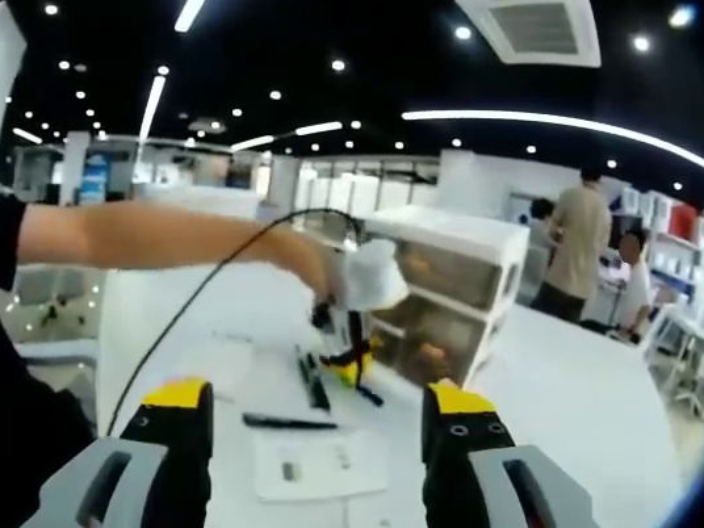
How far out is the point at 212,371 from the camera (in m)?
0.32

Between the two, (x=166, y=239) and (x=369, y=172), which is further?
(x=369, y=172)

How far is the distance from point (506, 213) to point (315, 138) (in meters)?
3.70

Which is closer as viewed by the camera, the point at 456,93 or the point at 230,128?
the point at 456,93

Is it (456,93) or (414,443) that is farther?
(456,93)

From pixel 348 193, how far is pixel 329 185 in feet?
1.28

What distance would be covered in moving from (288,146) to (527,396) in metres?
5.13

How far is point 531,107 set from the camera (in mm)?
2572

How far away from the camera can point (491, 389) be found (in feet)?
1.24

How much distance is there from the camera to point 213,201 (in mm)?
747

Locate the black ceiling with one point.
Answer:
(343,11)

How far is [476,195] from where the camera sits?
15.175 feet

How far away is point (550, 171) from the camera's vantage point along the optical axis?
3761 millimetres

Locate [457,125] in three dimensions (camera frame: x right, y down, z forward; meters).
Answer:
(1.786, -2.236, 3.940)

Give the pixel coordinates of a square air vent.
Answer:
(537, 24)

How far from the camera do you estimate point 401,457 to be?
0.24m

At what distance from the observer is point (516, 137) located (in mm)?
3701

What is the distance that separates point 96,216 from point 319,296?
11.06 inches

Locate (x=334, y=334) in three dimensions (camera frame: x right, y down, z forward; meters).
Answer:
(-0.020, 0.082, 0.316)
